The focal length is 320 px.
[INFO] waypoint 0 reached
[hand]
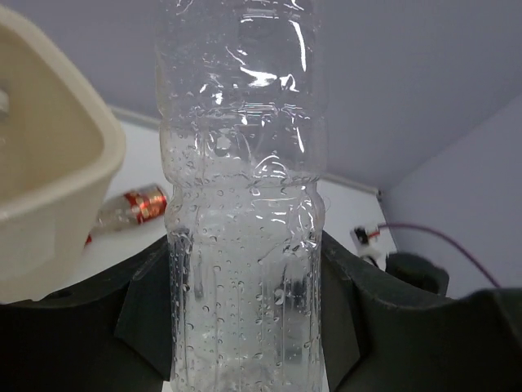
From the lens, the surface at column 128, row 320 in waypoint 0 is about 0.086 meters away.
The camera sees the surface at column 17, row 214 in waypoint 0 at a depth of 0.201 meters.
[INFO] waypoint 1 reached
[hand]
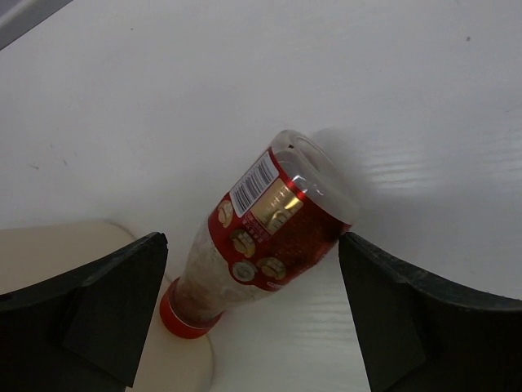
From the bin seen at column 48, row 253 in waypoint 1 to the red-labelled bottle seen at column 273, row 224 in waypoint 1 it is 0.169 meters.
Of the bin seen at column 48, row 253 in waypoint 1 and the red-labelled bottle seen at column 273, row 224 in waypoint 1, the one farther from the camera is the bin.
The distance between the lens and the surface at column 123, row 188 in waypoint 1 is 0.271 meters.
